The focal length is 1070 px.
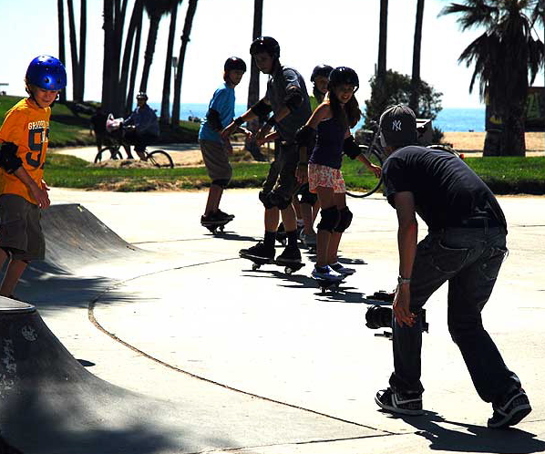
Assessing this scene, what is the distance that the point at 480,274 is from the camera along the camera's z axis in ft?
16.8

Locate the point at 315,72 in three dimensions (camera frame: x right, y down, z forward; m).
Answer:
(0.41, -1.47, 10.17)

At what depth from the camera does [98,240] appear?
10.8 meters

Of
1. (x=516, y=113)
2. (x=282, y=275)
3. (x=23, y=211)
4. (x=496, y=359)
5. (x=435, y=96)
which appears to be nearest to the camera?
(x=496, y=359)

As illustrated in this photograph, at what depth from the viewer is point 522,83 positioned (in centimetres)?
3843

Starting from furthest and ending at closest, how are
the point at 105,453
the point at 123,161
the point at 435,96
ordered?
1. the point at 435,96
2. the point at 123,161
3. the point at 105,453

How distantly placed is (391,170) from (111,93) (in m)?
45.9

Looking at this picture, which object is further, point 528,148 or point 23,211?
point 528,148

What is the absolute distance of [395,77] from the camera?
47.2 metres

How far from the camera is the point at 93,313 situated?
7.64 m

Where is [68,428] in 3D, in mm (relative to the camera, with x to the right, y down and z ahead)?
(-864, 852, 4517)

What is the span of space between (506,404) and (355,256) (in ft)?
19.2

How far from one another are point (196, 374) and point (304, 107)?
4.21m

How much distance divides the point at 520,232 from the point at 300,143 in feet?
15.8

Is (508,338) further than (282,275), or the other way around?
(282,275)

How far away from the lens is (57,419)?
4.54 meters

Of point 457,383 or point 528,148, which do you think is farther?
point 528,148

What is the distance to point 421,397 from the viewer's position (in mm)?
5222

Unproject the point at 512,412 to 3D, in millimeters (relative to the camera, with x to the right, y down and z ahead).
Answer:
(1109, 856, 4921)

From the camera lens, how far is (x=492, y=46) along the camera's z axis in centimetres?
3896

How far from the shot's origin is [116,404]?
4939 mm

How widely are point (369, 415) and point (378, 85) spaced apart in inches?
1226

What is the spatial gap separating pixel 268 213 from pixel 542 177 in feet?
35.4
